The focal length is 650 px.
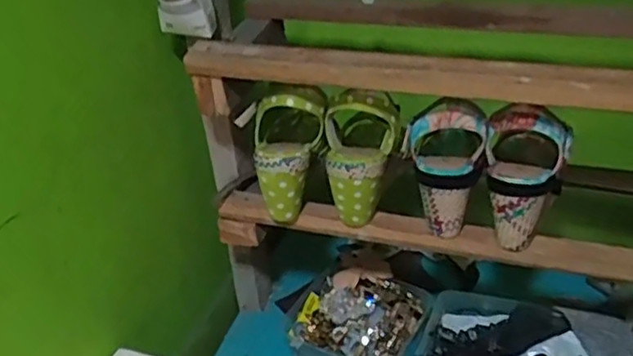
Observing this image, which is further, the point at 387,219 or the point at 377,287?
the point at 377,287

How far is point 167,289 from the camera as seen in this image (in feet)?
2.77

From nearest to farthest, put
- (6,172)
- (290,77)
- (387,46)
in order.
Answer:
1. (6,172)
2. (290,77)
3. (387,46)

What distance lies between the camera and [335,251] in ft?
3.39

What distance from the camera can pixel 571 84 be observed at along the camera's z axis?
576 millimetres

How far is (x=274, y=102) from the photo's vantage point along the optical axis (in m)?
0.71

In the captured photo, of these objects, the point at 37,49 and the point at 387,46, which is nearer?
the point at 37,49

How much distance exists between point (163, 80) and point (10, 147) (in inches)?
9.02

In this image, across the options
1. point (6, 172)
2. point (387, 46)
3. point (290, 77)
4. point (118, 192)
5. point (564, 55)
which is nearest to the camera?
point (6, 172)

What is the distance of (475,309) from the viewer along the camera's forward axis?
883 millimetres

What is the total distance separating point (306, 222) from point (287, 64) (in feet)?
0.64

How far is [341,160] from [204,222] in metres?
0.31

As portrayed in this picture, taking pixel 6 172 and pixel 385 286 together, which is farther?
pixel 385 286

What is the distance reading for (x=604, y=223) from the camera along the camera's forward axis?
0.99 m

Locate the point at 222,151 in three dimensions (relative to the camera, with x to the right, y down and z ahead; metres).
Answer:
(-0.120, -0.034, 0.830)

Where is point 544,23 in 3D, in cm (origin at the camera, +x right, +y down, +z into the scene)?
(24.5, -16.6, 69.7)

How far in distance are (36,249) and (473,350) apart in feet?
1.73

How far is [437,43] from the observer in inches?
36.38

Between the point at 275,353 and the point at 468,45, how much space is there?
1.673 feet

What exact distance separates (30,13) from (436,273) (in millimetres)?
693

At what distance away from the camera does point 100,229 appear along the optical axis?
0.70 meters

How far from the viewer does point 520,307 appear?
852 millimetres

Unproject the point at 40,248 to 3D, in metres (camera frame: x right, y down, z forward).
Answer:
(-0.259, 0.066, 0.609)
